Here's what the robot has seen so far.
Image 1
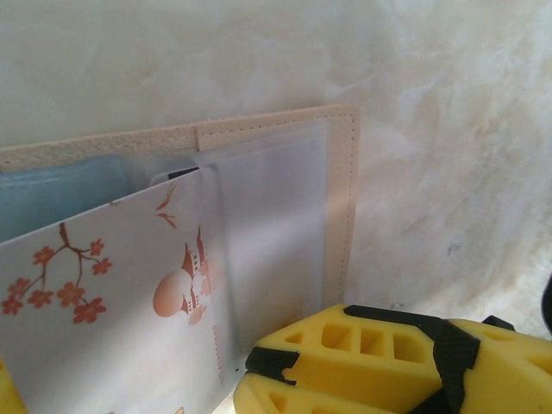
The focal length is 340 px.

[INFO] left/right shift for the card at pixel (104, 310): 4 cm to the left.
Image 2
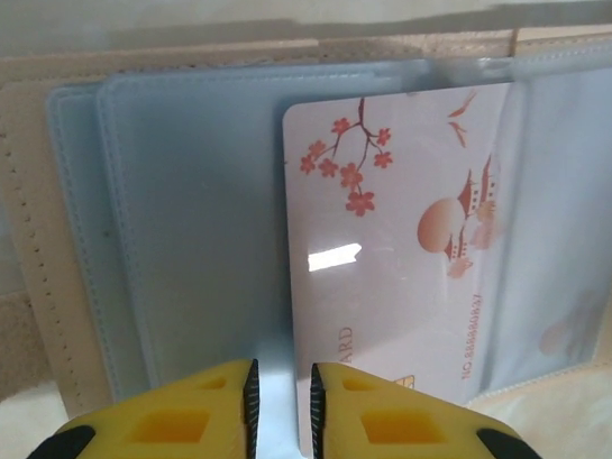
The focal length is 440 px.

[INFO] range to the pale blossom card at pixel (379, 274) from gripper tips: 3 cm.
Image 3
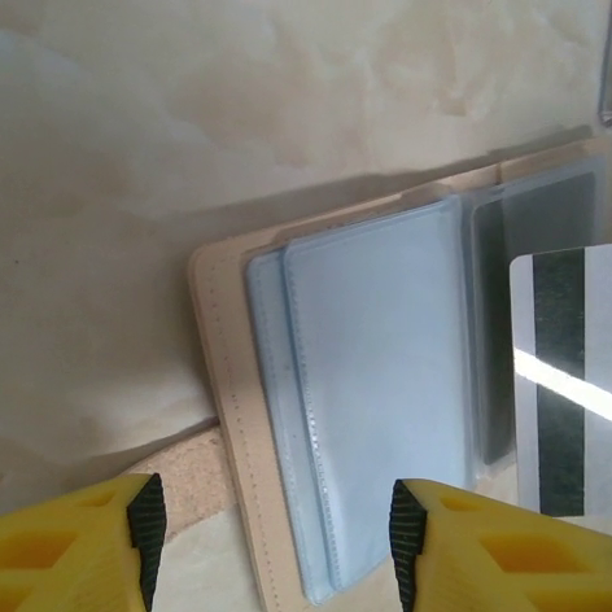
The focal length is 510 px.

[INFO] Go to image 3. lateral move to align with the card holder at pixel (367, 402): 2 cm to the right.
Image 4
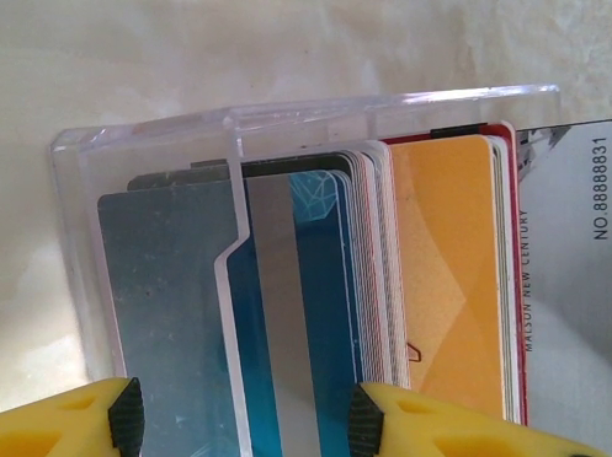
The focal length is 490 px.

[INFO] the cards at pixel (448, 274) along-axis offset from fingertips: 2 cm.
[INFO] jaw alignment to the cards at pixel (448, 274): 4 cm to the right, 2 cm up.
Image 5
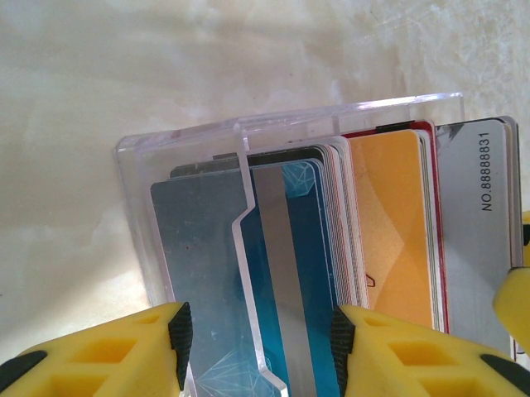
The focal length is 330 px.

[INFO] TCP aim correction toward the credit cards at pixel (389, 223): 4 cm to the right, 2 cm up.
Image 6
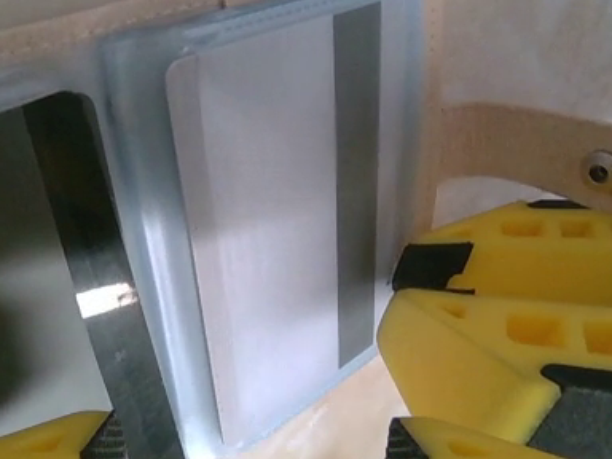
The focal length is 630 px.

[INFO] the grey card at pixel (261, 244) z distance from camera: 13 cm.
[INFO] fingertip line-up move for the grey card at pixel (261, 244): 0 cm to the right, 1 cm up.
